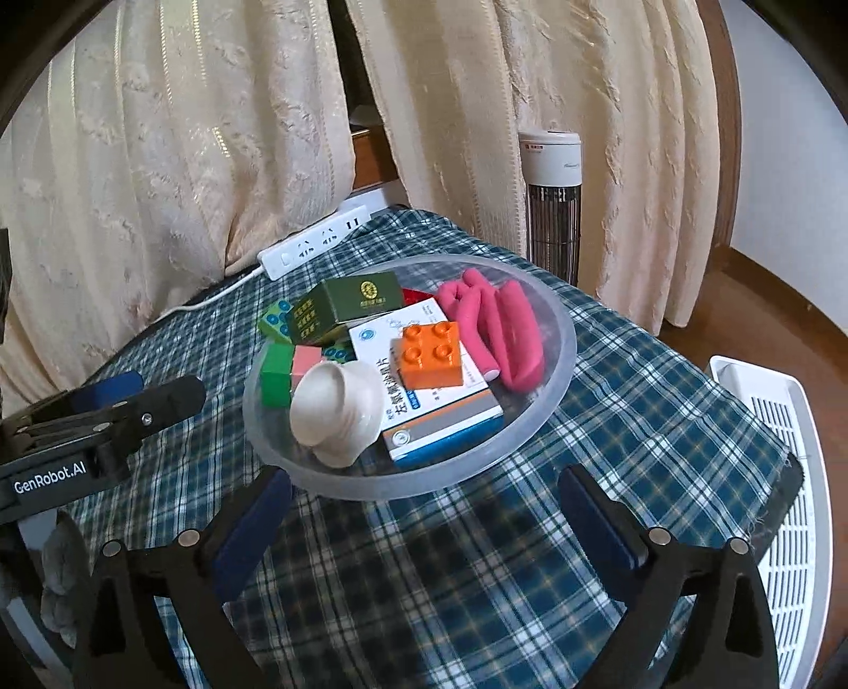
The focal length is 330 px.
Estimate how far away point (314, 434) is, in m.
0.168
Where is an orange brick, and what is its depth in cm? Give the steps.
Position in the image: (431, 354)
Opposite edges: (394, 359), (460, 353)
Size in the image = √((460 − 394)² + (359 − 353)²) = 66 px
Physical size ≈ 3.5 cm
Depth = focal length × physical size / size in the image = 330 × 3.5 / 66 = 17.5 cm
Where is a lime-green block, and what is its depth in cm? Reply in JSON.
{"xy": [274, 319], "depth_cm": 23.0}
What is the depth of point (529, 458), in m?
0.164
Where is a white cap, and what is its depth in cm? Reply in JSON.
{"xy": [337, 406], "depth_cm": 16.8}
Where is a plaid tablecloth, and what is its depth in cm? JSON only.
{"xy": [636, 403], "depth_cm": 16.9}
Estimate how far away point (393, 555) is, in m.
0.142
